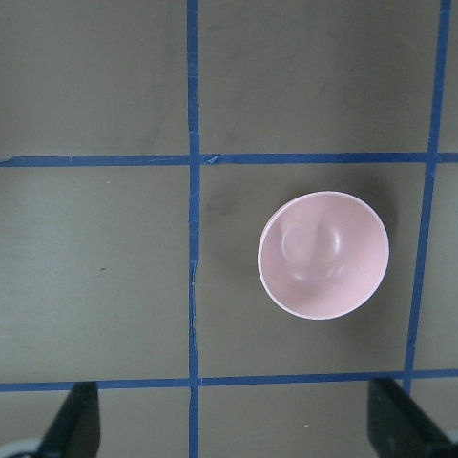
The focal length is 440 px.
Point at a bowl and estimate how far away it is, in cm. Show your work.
Position in the image: (323, 243)
Endpoints: (323, 192), (323, 319)
Size in pixels = 319 - 192 = 127 px
Physical size: about 11.7 cm
Depth = focal length * physical size / size in pixels = 440 * 11.7 / 127 = 40.5 cm
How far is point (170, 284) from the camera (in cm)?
45.2
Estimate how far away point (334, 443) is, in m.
0.50
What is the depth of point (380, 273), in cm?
40.5
